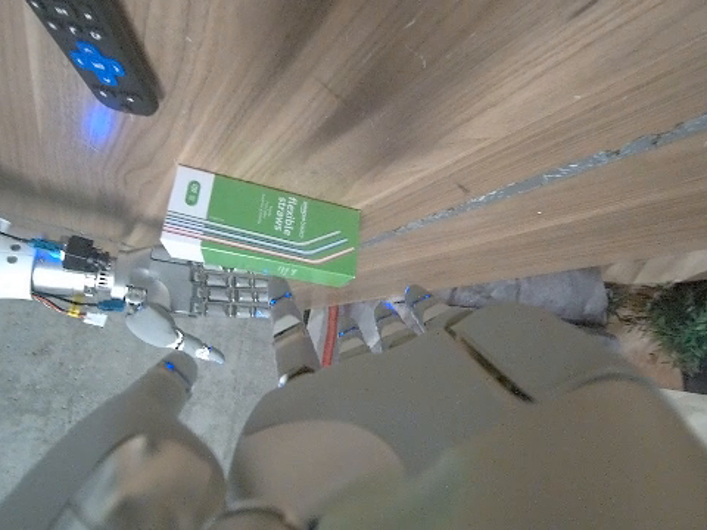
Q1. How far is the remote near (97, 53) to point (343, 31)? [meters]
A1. Around 0.144 meters.

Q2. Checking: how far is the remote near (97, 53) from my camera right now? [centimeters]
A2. I'd say 19.1 centimeters.

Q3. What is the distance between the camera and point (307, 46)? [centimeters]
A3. About 19.8 centimeters.

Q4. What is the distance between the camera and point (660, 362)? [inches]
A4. 15.3 inches.

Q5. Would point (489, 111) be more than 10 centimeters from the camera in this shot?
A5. yes

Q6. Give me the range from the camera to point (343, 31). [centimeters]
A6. The camera is 18.8 centimeters from point (343, 31).

